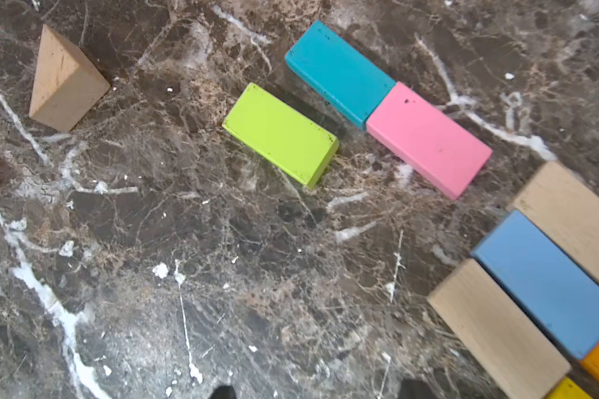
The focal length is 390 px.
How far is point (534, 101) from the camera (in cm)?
21.6
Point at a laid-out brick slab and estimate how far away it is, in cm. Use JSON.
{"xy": [544, 280], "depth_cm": 18.3}
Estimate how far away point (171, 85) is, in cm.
25.2
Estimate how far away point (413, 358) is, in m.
0.198
